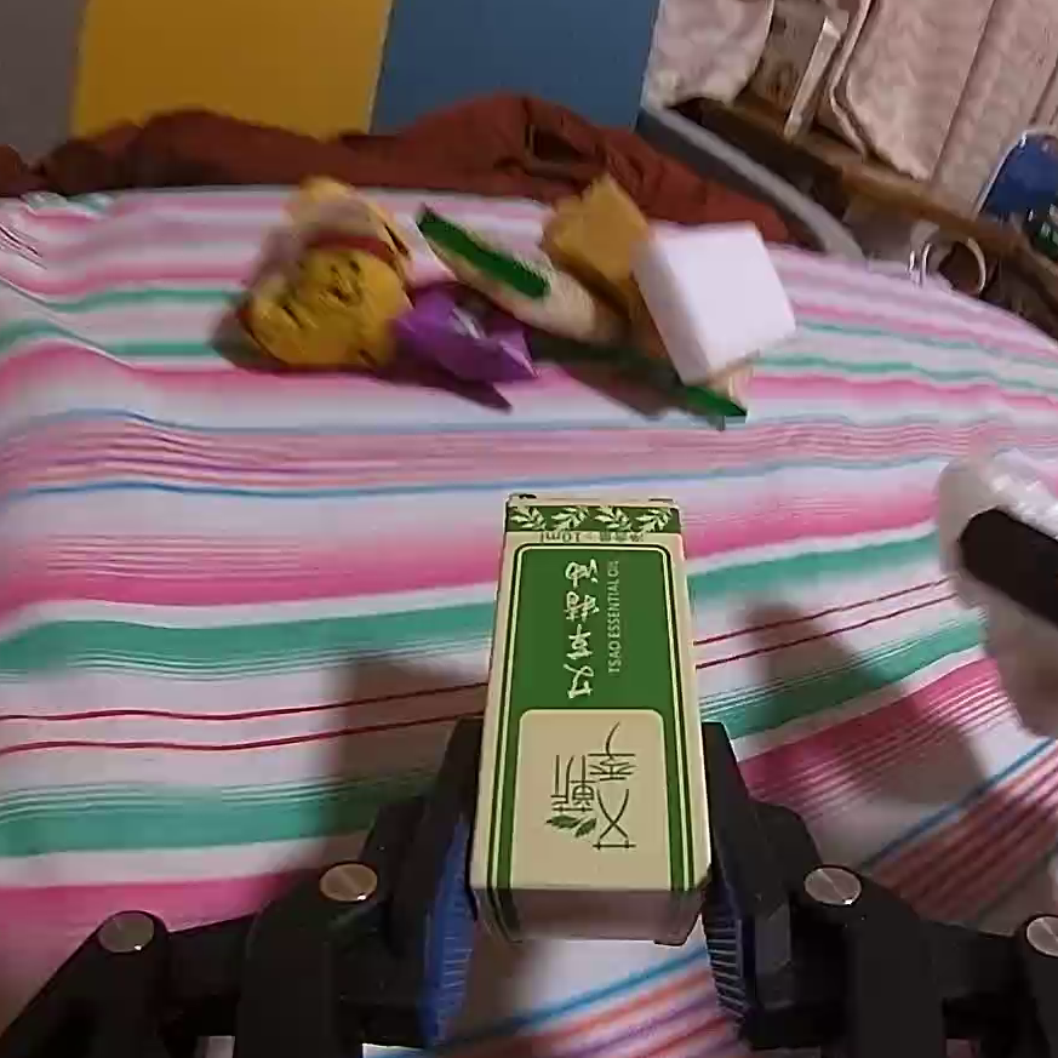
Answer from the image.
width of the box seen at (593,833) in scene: 1.2 inches
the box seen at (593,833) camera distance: 3.5 inches
